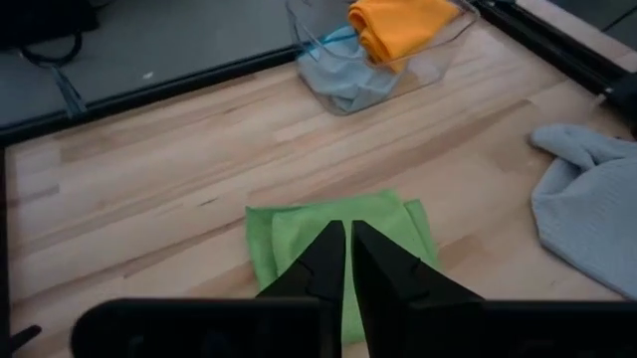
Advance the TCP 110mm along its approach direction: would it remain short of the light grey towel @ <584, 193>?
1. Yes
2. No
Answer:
1
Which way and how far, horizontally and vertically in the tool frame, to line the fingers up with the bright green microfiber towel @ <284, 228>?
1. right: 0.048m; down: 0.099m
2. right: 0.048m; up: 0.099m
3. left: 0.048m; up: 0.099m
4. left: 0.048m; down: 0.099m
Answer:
4
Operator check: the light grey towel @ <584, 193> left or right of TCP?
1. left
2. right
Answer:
2
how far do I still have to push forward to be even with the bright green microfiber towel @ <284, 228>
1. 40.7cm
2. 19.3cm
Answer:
2
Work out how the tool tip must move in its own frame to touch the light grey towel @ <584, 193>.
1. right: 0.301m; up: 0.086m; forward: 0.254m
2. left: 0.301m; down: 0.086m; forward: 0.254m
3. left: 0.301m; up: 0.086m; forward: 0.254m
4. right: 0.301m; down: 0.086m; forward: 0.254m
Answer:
4
